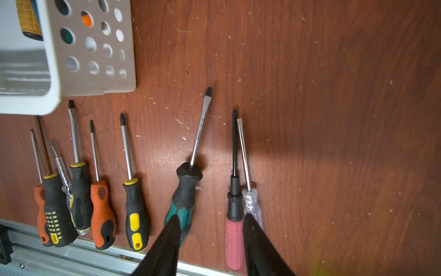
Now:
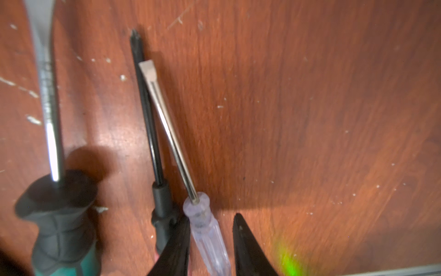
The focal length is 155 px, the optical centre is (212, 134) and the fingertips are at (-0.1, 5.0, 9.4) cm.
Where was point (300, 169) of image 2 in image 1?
[319, 184]
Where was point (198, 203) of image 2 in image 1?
[251, 192]
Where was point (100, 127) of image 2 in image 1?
[209, 144]
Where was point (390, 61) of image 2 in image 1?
[373, 122]
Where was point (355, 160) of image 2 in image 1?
[363, 184]
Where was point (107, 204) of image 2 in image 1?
[201, 185]
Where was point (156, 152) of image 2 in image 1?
[233, 159]
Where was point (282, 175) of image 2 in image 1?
[306, 186]
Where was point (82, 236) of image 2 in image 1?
[192, 196]
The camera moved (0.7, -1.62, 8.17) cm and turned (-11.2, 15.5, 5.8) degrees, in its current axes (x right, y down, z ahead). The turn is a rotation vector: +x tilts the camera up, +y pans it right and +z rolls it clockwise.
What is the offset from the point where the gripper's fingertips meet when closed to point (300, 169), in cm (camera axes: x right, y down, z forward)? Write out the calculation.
Match in image 1: (319, 184)
Lens distortion: small
Without the rotation = (319, 184) rotated by (11.2, -15.5, -5.8) degrees = (266, 141)
Shift in x = 266 − 300 = -34 px
Pixels from centre = 266 − 212 = 54 px
Depth = (focal length × move right − pixels from centre × move ahead) / shift = (155 × 0.7 − 54 × 8.17) / (-34) = (108.5 − 441.18) / (-34) = -332.68 / (-34) = 9.8 cm
Right of the camera ≈ 5.6 cm
Down from the camera ≈ 2.0 cm
From the fingertips = (right, down, depth) − fingertips = (5.6, 2.0, 9.8) − (-0.1, 5.0, 9.4) = (5.7, -3.0, 0.4) cm
Between the fingers? no
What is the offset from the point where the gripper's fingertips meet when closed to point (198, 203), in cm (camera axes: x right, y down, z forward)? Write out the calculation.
Match in image 1: (251, 192)
Lens distortion: small
Without the rotation = (251, 192) rotated by (11.2, -15.5, -5.8) degrees = (211, 156)
Shift in y = 156 − 203 = -47 px
Pixels from centre = 156 − 134 = 22 px
Depth = (focal length × move down − pixels from centre × move ahead) / shift = (155 × (-1.62) − 22 × 8.17) / (-47) = (-251.1 − 179.74) / (-47) = -430.84 / (-47) = 9.2 cm
Right of the camera ≈ -0.8 cm
Down from the camera ≈ 3.8 cm
From the fingertips = (right, down, depth) − fingertips = (-0.8, 3.8, 9.2) − (-0.1, 5.0, 9.4) = (-0.7, -1.2, -0.2) cm
Between the fingers? maybe
